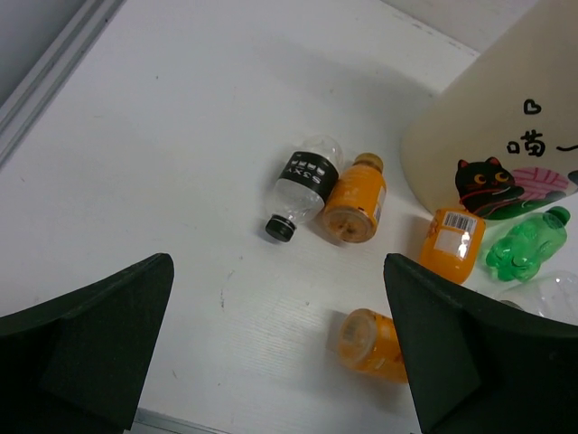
Need to know how much deeper the spot at pixel (462, 177) is than the spot at pixel (448, 410).
Answer:
33.6cm.
Out of the spot at pixel (4, 193) and the spot at pixel (416, 161), which one is the farther away?
Answer:
The spot at pixel (416, 161).
Estimate depth: the spot at pixel (399, 209).
Answer:
48.4cm.
Measure how much further back the spot at pixel (526, 204) is relative to the spot at pixel (77, 369).
Answer:
33.1cm.
